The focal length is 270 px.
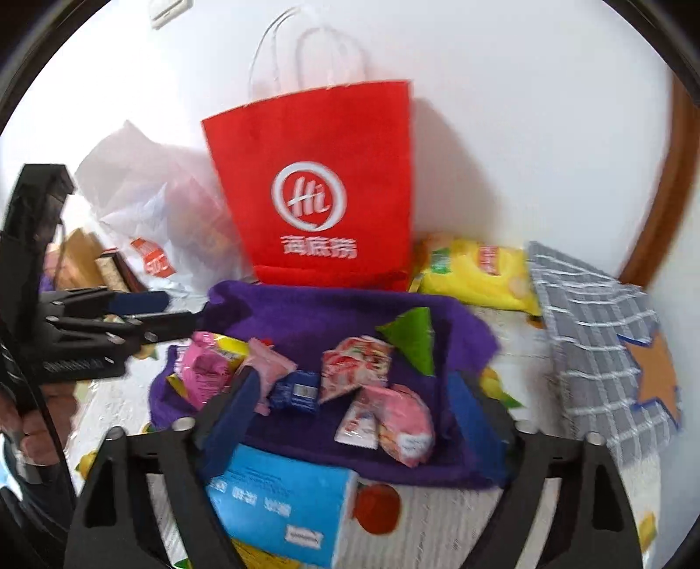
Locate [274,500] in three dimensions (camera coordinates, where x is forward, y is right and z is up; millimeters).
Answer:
(151, -59, -148)

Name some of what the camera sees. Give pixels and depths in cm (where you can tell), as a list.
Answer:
- green triangular packet [409, 335]: 27.1 cm
- blue box [285, 504]: 14.9 cm
- red paper bag [320, 188]: 26.5 cm
- bright pink bag [204, 366]: 24.1 cm
- white plastic bag [149, 210]: 26.9 cm
- grey checked cloth [600, 346]

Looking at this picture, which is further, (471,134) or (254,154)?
(471,134)

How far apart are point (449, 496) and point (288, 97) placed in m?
0.40

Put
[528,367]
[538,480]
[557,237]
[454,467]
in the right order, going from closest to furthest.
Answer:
1. [538,480]
2. [454,467]
3. [528,367]
4. [557,237]

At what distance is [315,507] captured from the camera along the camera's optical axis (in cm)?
14.8

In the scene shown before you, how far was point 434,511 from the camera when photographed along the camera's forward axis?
0.583 feet

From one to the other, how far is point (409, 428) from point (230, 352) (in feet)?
0.63

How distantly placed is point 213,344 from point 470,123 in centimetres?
40.4

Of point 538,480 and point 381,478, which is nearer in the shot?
point 538,480

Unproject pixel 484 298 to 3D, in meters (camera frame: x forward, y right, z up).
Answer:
(0.324, 0.168, 0.000)

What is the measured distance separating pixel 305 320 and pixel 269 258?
0.325 ft

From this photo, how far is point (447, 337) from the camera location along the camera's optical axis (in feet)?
0.95

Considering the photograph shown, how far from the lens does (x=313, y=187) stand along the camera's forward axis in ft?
0.87

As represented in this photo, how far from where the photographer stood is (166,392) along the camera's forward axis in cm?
24.2

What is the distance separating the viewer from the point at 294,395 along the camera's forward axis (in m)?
0.26

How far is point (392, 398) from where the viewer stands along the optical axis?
207mm

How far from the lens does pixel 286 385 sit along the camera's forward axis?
0.855 feet
